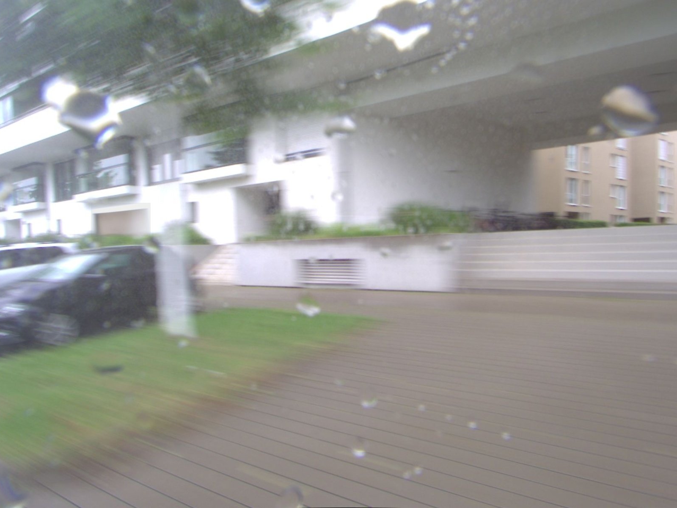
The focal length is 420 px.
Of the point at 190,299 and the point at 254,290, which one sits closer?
the point at 190,299

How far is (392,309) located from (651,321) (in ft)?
13.3

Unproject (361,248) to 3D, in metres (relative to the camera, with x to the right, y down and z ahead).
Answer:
(0.60, -0.12, 10.71)

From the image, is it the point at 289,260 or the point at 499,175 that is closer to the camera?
the point at 289,260

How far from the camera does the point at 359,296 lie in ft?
33.0

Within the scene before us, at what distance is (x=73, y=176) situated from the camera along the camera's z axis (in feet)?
79.2

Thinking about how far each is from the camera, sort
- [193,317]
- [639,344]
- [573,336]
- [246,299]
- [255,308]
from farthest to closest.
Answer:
[246,299], [255,308], [193,317], [573,336], [639,344]

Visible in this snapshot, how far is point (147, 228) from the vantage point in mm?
20108

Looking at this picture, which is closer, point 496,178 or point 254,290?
point 254,290

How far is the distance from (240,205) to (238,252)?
4.59 meters

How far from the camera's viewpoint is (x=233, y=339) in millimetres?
5870

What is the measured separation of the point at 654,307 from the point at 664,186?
53679 mm

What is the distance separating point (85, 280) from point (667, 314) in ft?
30.2

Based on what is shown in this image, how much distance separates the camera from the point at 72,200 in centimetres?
2433

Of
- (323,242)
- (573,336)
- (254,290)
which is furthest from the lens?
(254,290)

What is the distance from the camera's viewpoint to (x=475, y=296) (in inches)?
356

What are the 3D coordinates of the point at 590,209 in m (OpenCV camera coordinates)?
(23.15, -3.89, 37.78)

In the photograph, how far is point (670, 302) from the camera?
285 inches

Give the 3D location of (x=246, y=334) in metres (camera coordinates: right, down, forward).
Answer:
(-1.31, 1.11, 5.97)

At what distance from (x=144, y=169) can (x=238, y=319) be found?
15601mm

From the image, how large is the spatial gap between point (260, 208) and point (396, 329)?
1293cm

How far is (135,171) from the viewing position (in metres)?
20.3

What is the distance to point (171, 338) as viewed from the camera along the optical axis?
18.4 ft
